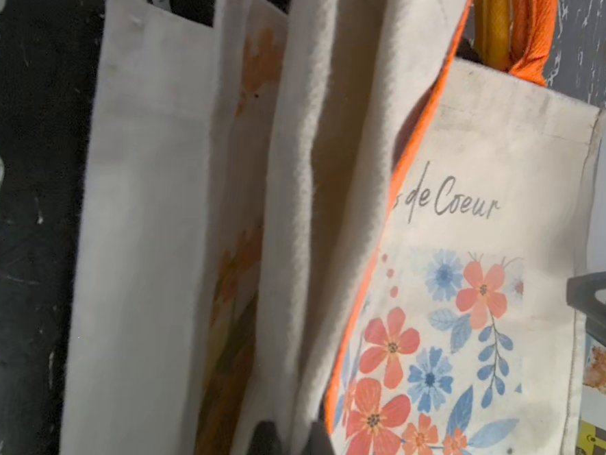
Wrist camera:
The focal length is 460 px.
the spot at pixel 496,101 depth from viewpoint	0.260 metres
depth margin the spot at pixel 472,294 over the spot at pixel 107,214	0.128 metres
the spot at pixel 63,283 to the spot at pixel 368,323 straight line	0.149 metres
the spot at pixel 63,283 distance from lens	0.147 metres
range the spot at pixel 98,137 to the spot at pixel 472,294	0.221 metres
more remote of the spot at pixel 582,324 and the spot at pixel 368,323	the spot at pixel 582,324
